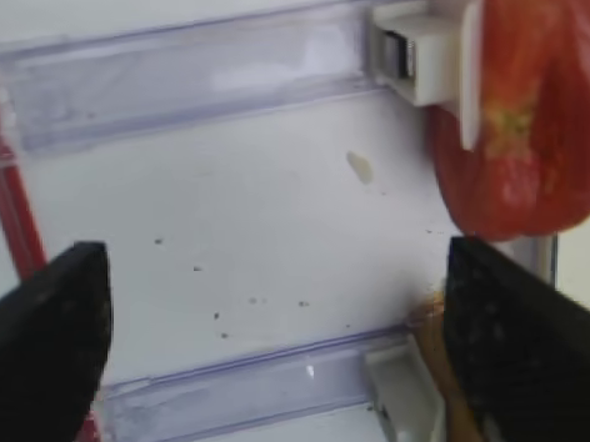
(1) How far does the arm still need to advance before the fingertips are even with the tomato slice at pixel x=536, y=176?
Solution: Roughly 5.2 cm.
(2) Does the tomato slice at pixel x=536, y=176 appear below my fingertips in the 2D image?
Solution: No.
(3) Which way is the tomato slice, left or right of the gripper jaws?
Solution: It's right for the tomato slice.
